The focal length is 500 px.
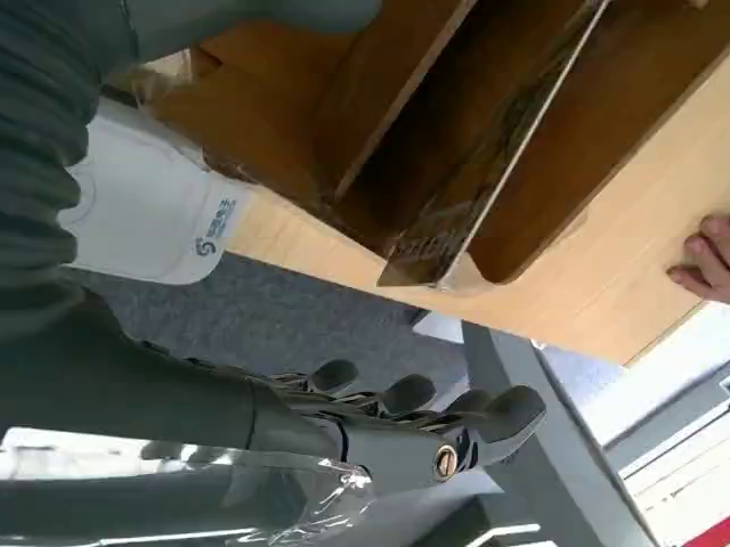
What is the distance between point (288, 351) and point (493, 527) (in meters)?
2.04

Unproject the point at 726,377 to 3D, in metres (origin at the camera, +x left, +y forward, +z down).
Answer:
(-2.173, 2.754, 0.629)

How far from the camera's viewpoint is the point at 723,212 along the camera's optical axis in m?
0.41

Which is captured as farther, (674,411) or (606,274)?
(674,411)

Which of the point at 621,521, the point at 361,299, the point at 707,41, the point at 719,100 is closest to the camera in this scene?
the point at 707,41

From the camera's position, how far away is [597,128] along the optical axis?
0.460 feet

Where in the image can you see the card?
[497, 149]

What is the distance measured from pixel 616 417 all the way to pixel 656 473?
0.92 meters

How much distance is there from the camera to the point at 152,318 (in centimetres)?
134.4

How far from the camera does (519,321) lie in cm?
43.1

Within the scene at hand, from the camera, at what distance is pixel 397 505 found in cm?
265.1

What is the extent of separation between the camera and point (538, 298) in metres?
0.41

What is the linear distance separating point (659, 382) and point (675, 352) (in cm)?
29.3

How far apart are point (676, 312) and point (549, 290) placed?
0.669 ft

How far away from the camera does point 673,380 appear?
2.67 m

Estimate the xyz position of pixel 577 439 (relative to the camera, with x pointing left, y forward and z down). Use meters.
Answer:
(-0.583, 1.295, 0.455)

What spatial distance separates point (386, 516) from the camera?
8.913 ft

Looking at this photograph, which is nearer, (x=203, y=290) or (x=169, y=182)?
(x=169, y=182)
